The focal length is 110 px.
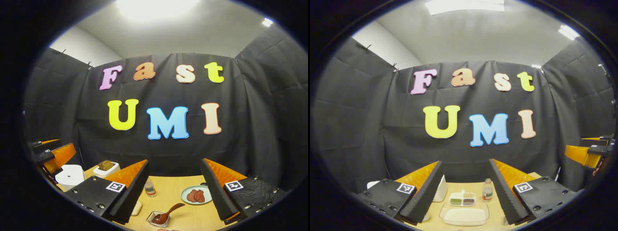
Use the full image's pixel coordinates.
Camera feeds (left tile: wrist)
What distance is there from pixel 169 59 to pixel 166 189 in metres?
1.353

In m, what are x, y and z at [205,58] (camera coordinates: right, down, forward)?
(0.564, -0.777, 0.938)

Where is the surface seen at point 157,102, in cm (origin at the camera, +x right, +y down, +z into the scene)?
(3.3, -13.2, 90.0)

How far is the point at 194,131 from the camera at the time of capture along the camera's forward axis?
0.797 metres

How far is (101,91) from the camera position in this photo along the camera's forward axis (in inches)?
39.33

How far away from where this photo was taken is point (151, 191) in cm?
42.6

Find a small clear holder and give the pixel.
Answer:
[158, 219]

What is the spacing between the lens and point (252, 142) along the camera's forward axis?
1.824ft

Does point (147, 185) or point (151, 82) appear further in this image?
point (151, 82)

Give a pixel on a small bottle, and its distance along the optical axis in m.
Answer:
[150,188], 0.426 m

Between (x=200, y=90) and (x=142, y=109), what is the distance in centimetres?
57.5

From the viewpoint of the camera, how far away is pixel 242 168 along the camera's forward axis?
57.9 cm

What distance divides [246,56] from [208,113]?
38.82 inches

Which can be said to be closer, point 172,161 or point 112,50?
point 172,161

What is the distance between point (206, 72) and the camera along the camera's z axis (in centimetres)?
89.3

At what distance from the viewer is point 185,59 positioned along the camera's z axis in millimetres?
971

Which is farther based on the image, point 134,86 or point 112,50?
point 112,50

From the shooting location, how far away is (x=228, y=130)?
2.378 feet

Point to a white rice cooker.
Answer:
(70, 174)

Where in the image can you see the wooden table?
[174, 192]

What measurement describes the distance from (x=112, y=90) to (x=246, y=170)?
5.358ft
